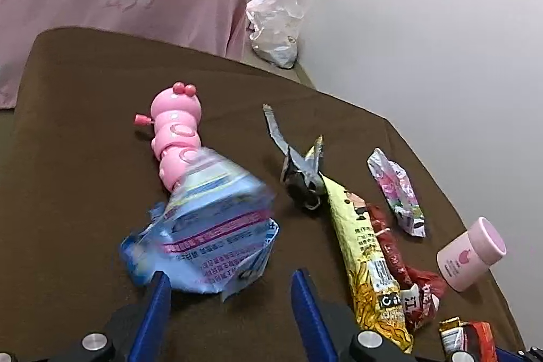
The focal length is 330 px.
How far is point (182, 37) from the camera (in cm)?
43.6
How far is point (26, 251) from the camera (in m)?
0.140
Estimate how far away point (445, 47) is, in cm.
80.8
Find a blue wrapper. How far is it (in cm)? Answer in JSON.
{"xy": [212, 237], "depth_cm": 14.6}
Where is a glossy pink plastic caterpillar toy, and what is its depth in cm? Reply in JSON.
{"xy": [177, 112], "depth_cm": 22.3}
